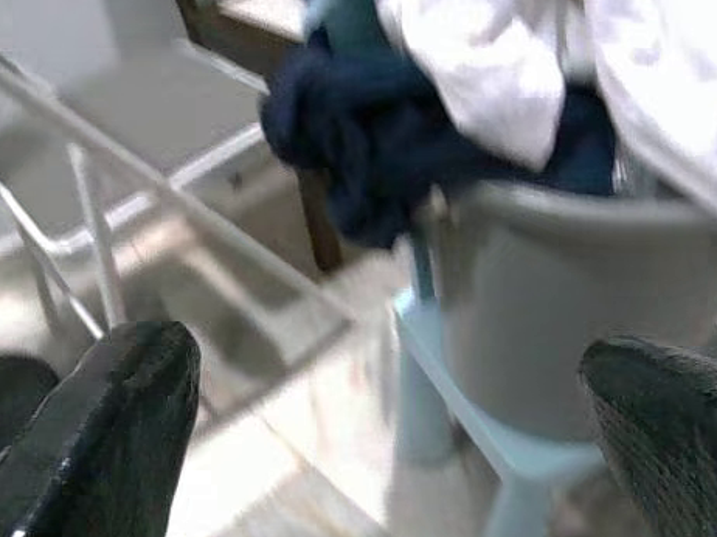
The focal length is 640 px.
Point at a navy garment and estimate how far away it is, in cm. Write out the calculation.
Pixel: (365, 118)
Opposite edges: (263, 122), (611, 195)
Apparent span = √((611 - 263)² + (195 - 122)²) = 356 px
Actual span ≈ 26.2 cm
Distance = focal length × actual span / apparent span = 640 × 26.2 / 356 = 47.1 cm
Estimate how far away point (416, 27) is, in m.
0.40
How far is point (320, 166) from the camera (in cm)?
50.2
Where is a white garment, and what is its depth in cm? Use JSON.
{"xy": [713, 100], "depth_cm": 37.2}
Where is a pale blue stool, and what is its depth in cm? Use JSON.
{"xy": [534, 467], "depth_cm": 64.5}
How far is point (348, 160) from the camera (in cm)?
45.9
